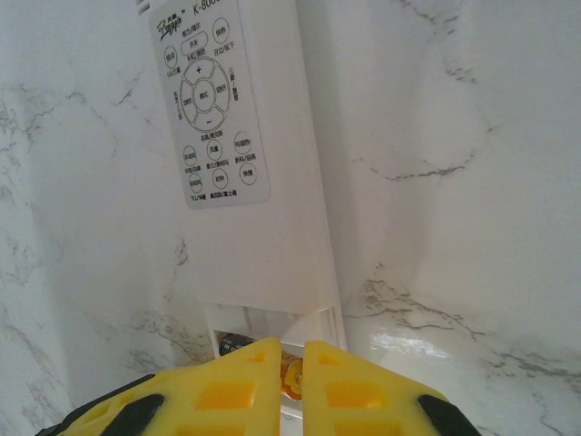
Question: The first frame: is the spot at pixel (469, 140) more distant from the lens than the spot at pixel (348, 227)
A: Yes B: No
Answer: B

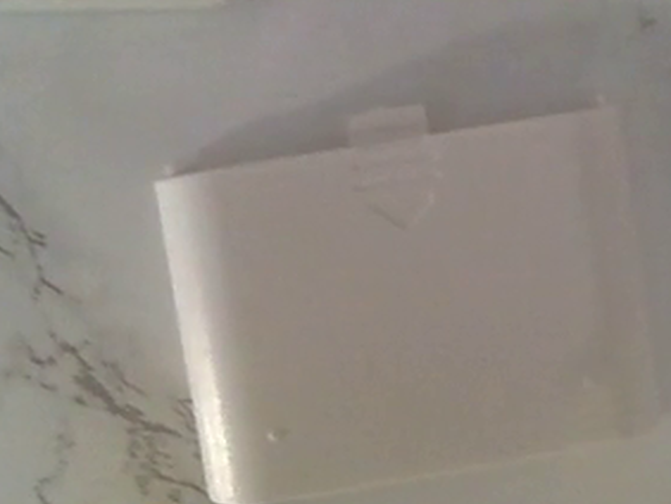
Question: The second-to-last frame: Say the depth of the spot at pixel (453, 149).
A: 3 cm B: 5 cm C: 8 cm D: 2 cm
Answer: C

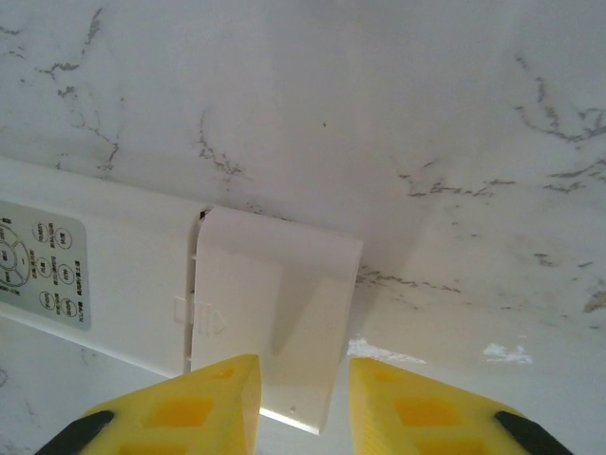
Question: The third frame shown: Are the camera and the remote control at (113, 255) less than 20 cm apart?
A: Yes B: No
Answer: A

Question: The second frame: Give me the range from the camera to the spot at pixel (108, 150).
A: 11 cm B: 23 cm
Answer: A

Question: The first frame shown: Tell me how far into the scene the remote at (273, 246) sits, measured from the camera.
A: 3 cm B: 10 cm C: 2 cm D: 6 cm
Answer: B

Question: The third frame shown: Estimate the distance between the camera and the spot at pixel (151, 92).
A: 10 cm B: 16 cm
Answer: A

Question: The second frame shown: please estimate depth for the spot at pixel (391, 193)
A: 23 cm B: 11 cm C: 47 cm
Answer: B

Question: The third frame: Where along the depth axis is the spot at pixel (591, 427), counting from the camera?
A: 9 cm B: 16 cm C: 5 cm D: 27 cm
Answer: A

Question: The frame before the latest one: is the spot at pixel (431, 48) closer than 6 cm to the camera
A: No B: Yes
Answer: A

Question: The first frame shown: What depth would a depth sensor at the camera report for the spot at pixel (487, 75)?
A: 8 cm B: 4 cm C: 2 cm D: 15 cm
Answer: A

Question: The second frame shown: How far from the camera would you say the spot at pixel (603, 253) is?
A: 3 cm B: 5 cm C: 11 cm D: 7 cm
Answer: C

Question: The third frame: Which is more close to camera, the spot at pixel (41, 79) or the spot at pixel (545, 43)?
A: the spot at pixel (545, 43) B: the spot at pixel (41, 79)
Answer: A

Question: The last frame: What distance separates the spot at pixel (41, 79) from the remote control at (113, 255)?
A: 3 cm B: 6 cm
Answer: B

